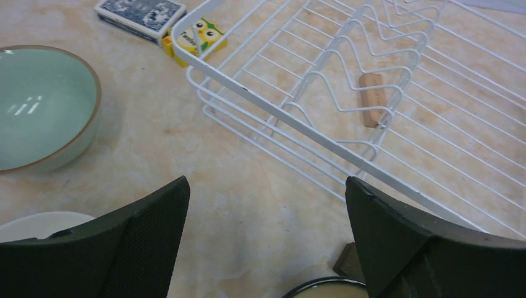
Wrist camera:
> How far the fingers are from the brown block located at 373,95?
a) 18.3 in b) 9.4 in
b
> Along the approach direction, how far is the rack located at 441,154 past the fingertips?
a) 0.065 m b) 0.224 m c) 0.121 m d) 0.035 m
c
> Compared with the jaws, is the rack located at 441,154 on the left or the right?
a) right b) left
a
